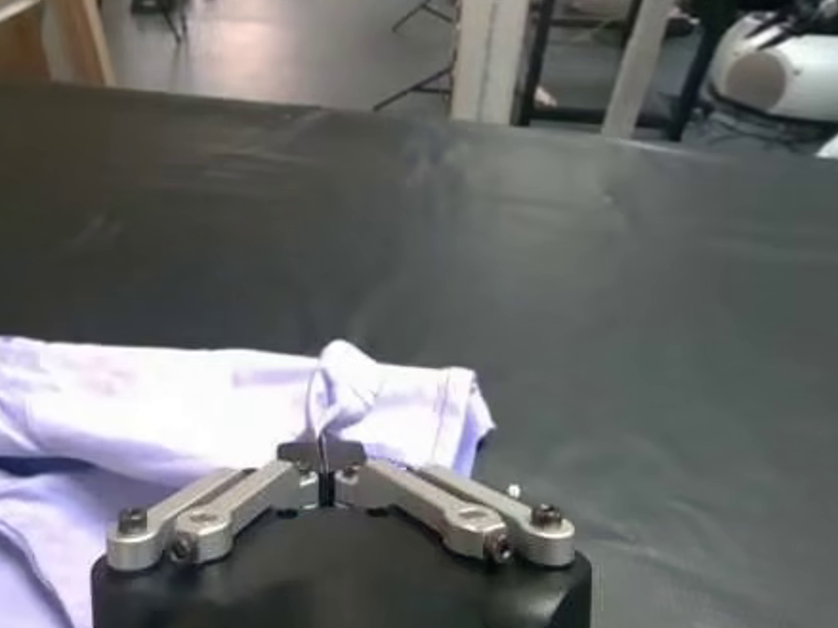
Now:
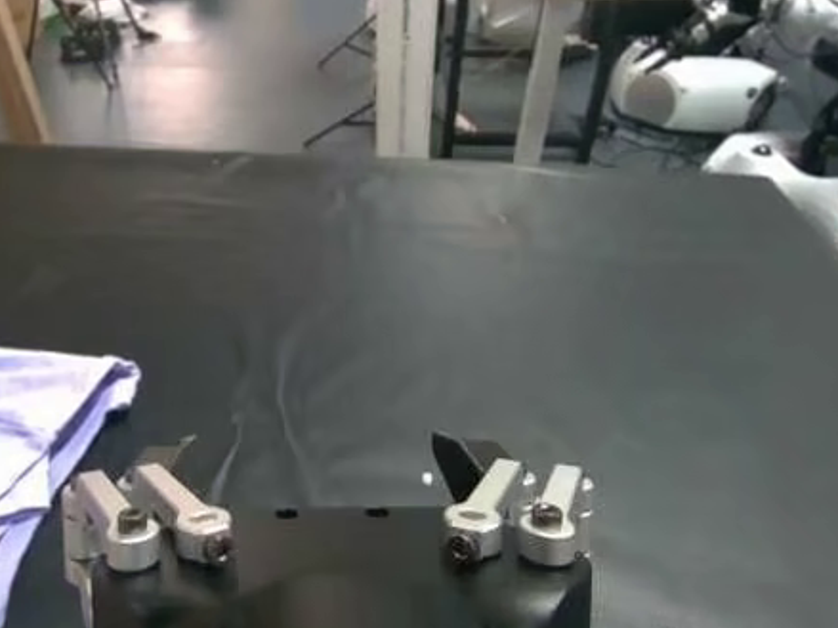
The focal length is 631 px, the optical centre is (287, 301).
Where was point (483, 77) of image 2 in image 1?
[569, 48]
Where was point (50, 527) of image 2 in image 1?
hidden
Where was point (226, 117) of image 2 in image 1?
[293, 76]
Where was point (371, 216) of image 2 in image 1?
[455, 184]
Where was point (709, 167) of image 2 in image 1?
[824, 156]
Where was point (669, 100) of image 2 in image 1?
[778, 82]
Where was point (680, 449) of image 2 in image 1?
[821, 483]
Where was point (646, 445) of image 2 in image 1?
[777, 474]
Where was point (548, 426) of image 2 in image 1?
[657, 439]
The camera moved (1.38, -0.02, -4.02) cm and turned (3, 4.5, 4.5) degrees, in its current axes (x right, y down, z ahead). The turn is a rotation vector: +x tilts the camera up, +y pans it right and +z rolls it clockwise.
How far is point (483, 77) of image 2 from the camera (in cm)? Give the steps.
Match in image 1: (569, 48)
Lens distortion: small
Corrected for the turn = (569, 48) rotated by (-3, -4.5, -4.5) degrees = (488, 74)
Parallax in x = 488 - 483 = 5 px, too small to triangulate
Estimated depth: about 294.1 cm
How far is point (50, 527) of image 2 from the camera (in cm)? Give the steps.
Match in image 1: hidden, so can't triangulate
Estimated depth: about 31.7 cm
